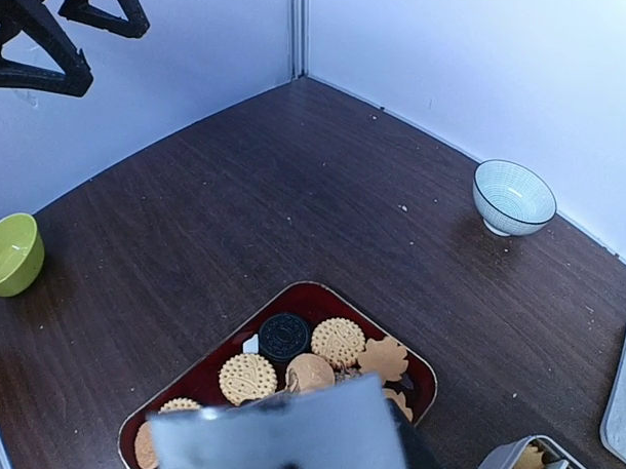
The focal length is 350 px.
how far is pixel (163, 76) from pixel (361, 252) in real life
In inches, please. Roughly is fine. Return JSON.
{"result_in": 17}

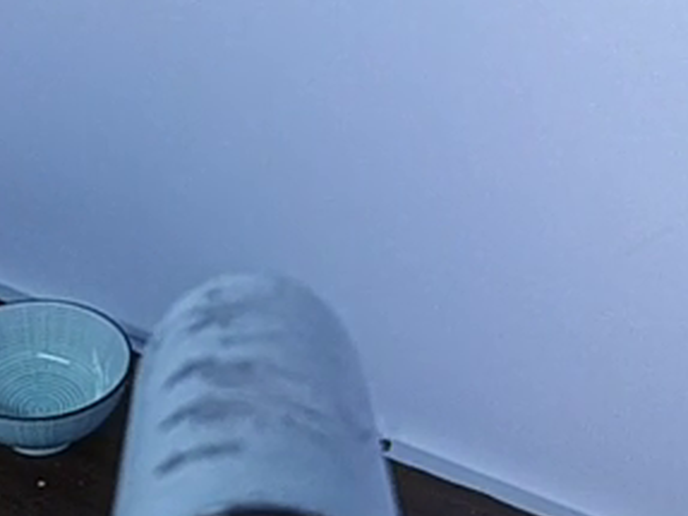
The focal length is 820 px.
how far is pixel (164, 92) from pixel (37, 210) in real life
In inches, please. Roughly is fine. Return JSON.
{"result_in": 6}

